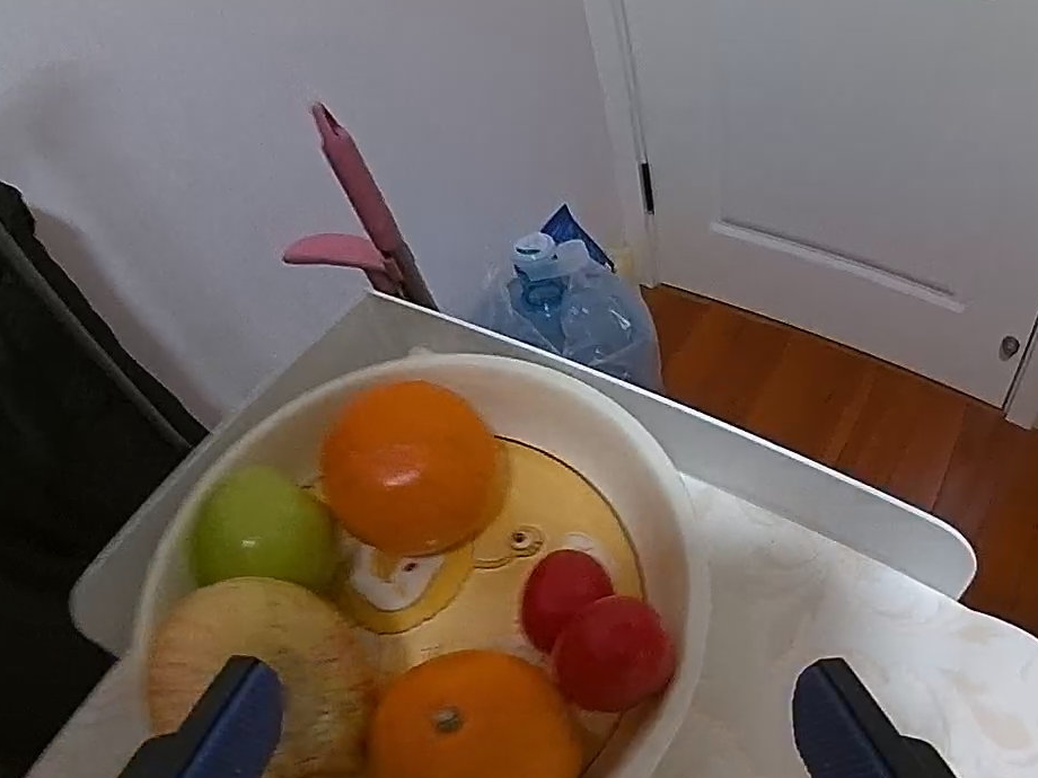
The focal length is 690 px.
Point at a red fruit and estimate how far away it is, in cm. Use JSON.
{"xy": [614, 654], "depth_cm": 17.6}
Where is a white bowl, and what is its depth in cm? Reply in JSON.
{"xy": [531, 405], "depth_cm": 25.5}
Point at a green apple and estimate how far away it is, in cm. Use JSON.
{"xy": [269, 527], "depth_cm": 21.5}
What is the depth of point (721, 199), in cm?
114.3
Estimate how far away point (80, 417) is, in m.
0.46
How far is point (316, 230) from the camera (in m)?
0.77
